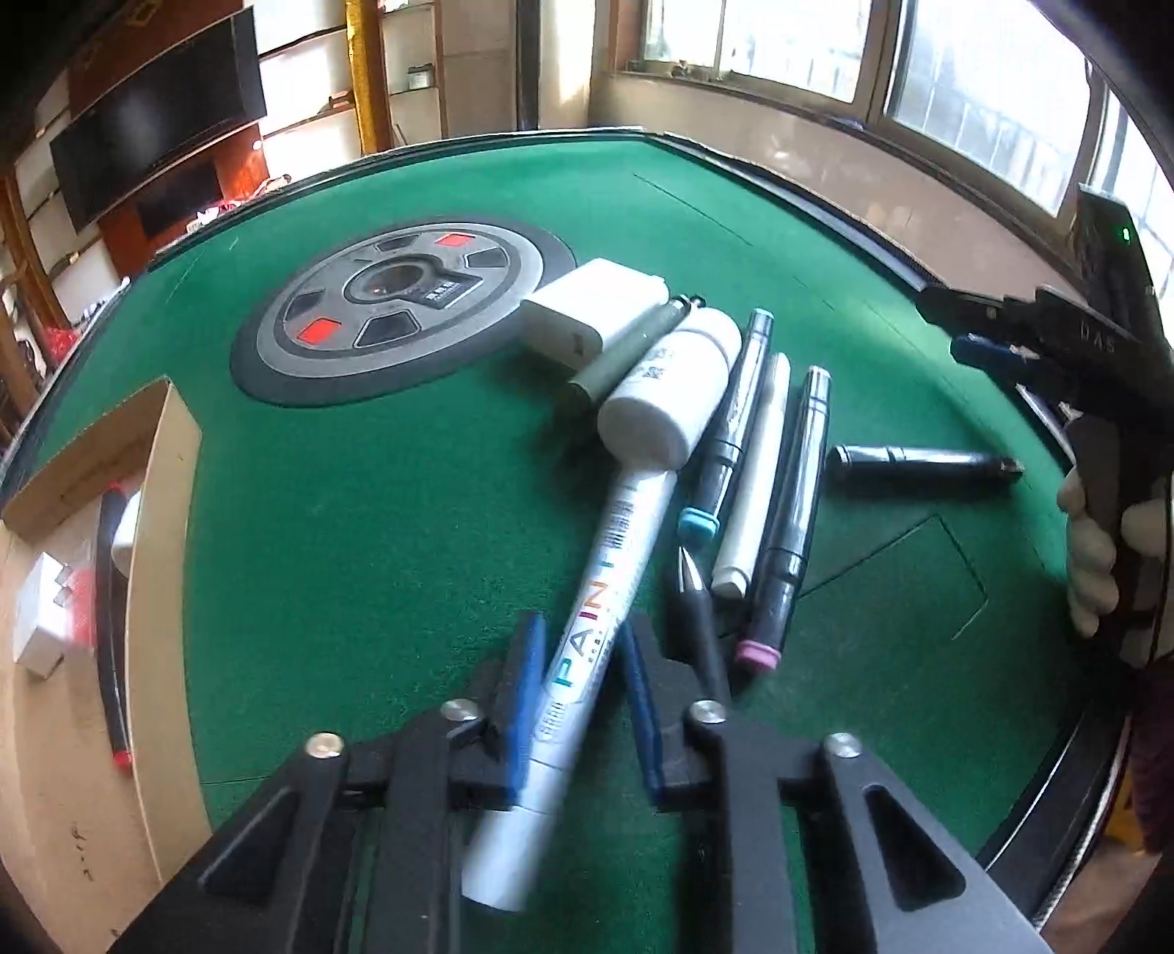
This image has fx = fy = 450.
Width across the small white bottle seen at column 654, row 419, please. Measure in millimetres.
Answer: 33 mm
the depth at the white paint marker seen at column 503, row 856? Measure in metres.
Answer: 0.083 m
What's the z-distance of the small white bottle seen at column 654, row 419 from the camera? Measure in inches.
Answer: 5.7 in
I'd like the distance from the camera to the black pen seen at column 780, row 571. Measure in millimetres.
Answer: 132 mm
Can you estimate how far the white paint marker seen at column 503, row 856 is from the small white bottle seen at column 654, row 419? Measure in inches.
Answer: 5.3 in
